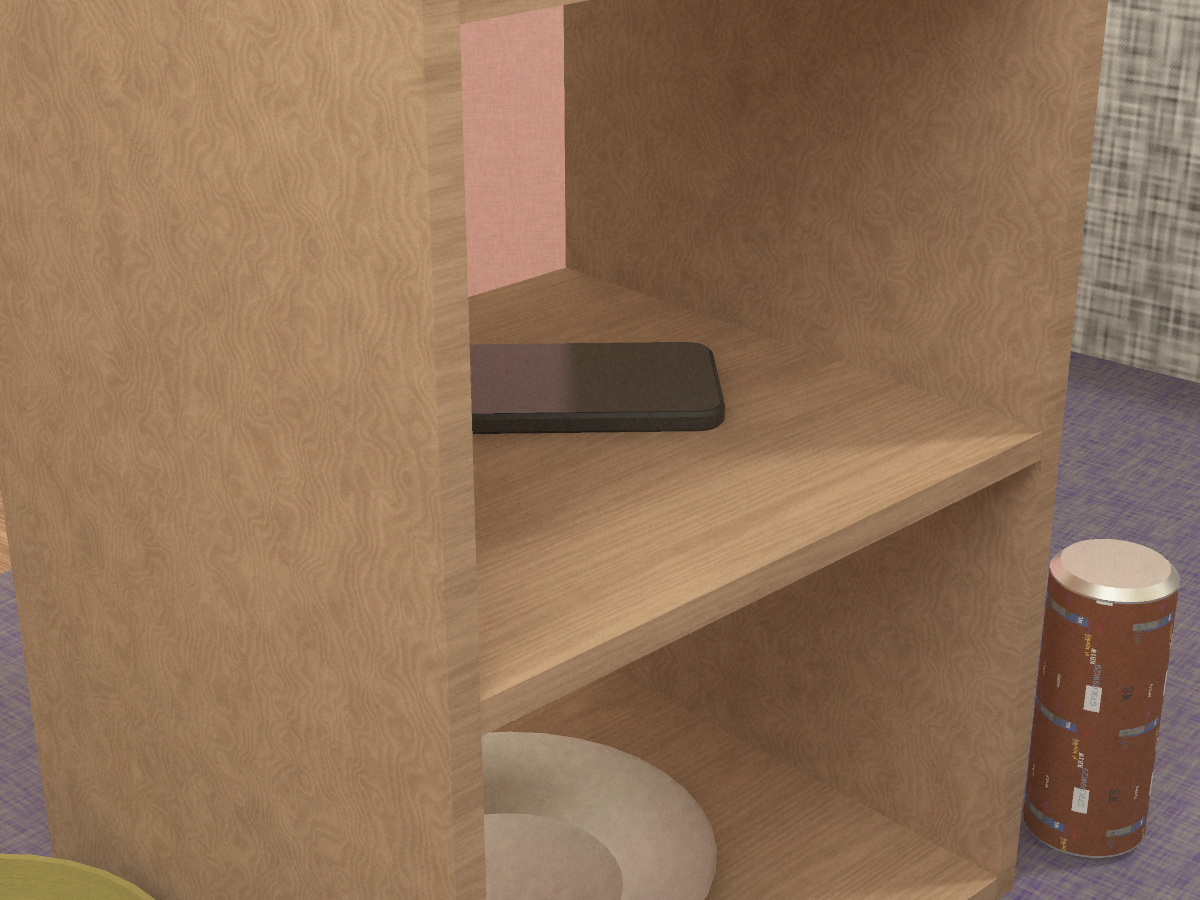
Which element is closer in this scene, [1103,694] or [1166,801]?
[1103,694]

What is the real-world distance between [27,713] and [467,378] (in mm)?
527

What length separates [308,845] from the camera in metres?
0.625

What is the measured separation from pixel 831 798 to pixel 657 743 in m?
0.089

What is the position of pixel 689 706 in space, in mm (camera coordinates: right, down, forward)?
(43, 124, 926)

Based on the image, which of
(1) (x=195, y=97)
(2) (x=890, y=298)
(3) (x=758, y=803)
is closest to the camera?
(1) (x=195, y=97)

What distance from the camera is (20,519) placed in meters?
0.720

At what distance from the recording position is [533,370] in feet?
2.490

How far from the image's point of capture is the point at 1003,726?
2.565 feet

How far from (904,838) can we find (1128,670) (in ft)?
0.401

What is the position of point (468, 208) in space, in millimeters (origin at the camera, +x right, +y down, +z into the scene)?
(-212, -390, 3105)

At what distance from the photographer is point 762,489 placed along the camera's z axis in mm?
678

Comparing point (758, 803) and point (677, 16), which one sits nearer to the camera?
point (677, 16)

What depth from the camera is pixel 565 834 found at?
0.829 metres

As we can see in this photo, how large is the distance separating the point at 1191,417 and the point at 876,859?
57.6 centimetres

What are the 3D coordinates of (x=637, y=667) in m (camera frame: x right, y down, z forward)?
(0.018, 0.107, 0.947)

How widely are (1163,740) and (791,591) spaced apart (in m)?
0.215

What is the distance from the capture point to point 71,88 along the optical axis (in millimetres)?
597

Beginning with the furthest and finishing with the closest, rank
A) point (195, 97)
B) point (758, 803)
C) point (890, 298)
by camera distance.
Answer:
1. point (758, 803)
2. point (890, 298)
3. point (195, 97)

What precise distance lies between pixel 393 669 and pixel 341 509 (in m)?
0.049

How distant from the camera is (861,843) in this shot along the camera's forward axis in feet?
2.723

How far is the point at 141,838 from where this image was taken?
2.370 ft

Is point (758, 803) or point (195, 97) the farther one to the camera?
point (758, 803)
